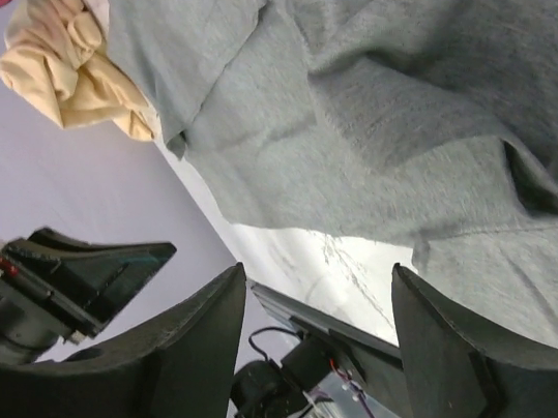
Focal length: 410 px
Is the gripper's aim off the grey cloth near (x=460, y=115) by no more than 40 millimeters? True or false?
false
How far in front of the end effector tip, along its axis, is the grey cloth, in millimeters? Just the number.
20
